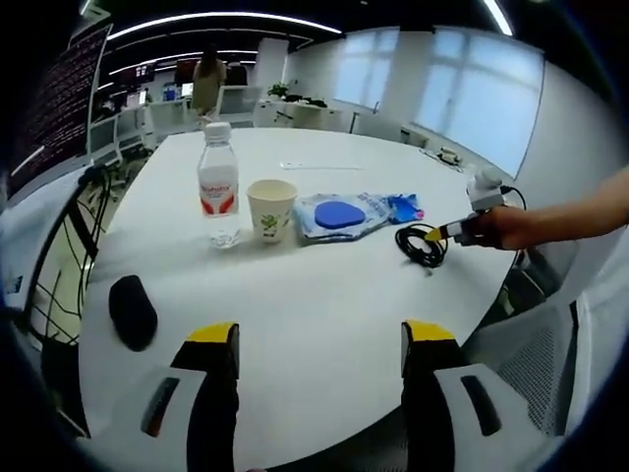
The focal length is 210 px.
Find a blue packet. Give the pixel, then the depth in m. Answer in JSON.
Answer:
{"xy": [402, 206], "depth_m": 0.489}

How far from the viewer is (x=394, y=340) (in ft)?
0.724

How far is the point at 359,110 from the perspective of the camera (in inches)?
130.69

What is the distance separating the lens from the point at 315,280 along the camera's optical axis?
278mm

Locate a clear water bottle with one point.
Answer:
(218, 187)

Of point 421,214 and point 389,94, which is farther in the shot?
point 389,94

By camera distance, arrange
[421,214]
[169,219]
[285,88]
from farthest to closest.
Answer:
[285,88]
[421,214]
[169,219]

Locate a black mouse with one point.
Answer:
[131,311]

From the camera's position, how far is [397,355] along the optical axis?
0.670 ft

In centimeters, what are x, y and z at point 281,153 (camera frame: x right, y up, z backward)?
(-13.3, 27.4, -66.7)

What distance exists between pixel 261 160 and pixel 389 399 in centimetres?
64.0

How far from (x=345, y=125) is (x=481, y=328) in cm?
390.2

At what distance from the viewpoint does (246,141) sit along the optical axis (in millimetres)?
743

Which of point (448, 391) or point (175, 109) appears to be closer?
point (448, 391)

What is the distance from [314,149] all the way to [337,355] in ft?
2.405

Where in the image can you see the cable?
(421, 246)

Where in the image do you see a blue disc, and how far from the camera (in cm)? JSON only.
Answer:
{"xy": [339, 214], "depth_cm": 39.7}

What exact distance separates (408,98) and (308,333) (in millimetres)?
3346

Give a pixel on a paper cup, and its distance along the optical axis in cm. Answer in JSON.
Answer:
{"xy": [271, 208], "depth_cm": 27.3}

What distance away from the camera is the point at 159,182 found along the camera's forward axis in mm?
404

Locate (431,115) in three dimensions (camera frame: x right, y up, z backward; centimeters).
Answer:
(152.0, 161.9, -220.6)

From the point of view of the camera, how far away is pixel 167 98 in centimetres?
210.8

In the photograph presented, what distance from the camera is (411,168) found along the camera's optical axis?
880mm
